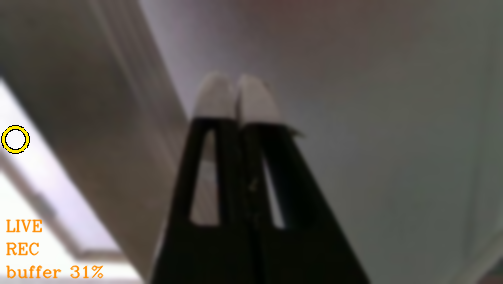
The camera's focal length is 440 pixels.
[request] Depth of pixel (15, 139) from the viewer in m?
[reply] 1.0
